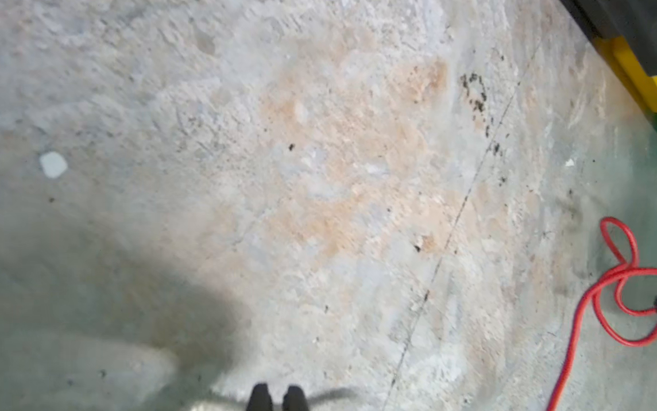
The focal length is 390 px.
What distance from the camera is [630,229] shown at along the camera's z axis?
33.5cm

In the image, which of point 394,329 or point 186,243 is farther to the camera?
point 394,329

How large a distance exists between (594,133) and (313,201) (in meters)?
0.24

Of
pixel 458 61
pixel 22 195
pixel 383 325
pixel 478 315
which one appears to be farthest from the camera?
pixel 478 315

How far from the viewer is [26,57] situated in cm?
6.9

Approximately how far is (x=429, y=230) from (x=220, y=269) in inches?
3.63

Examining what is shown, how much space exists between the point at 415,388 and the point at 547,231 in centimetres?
12.6

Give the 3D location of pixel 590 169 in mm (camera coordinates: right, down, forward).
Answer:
(165, -23, 275)

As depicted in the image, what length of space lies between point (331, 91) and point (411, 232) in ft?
0.20

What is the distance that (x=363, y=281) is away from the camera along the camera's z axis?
139 millimetres

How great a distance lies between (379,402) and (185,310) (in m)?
0.09

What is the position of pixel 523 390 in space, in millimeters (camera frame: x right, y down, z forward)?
(99, 89, 226)

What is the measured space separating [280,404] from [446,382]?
90 mm

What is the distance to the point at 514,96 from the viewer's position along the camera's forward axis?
0.20m

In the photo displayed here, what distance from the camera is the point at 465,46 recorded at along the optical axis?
0.569ft

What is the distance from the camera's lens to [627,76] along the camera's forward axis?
31.2 cm

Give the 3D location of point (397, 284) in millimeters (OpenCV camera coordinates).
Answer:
(24, 27, 152)

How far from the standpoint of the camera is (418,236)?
0.520ft

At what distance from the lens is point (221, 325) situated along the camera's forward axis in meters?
0.10

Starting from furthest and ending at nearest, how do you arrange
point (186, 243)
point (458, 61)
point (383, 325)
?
point (458, 61), point (383, 325), point (186, 243)

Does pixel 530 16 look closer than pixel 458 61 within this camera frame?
No

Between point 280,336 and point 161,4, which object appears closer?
point 161,4

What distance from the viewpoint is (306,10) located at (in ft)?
0.38
